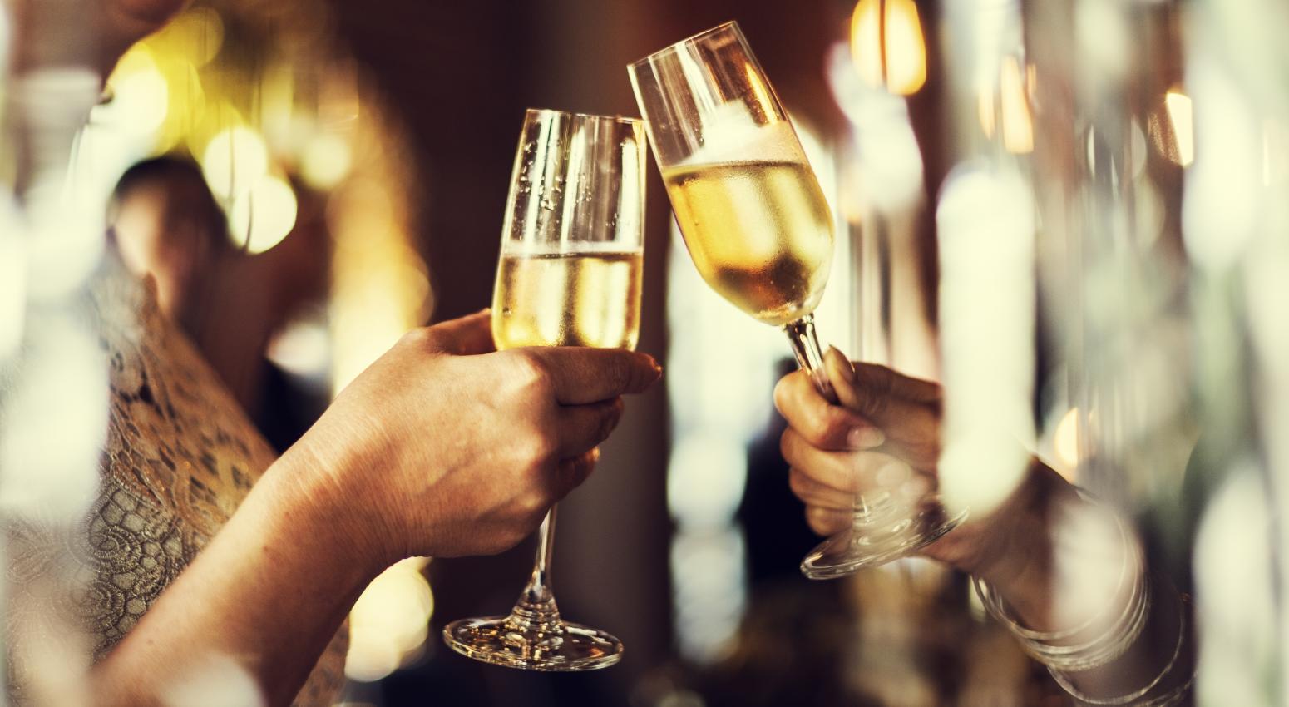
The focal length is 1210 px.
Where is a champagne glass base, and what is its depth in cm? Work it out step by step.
Pixel: (532, 646)
Edge pixels: (443, 636), (621, 655)
Size in pixels = sqrt((621 - 443)^2 + (655 - 636)^2) = 179 px
Actual size ≈ 6.9 cm
Distance from the camera = focal length * actual size / size in pixels = 1210 * 6.9 / 179 = 46.6 cm
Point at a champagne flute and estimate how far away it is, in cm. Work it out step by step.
Pixel: (564, 307)
Edge pixels: (529, 667), (583, 117)
Size in pixels = sqrt((583 - 529)^2 + (667 - 117)^2) = 553 px
Actual size ≈ 21.7 cm
Distance from the camera = focal length * actual size / size in pixels = 1210 * 21.7 / 553 = 47.5 cm
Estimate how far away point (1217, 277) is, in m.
0.46
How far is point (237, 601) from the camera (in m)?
0.41
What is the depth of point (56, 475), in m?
0.45
